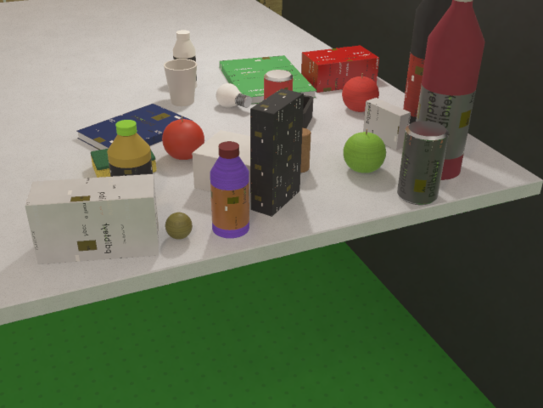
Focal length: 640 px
> Which of these is closer to the viewer: the book at <254, 72> or the box at <276, 150>?
The box.
> The point at <167, 147> or the bottle at <230, 193>: which one is nearer the camera?
The bottle at <230, 193>.
> What's the length of the vector from the can at <422, 162> to the box at <276, 150>?
Roughly 23.1 centimeters.
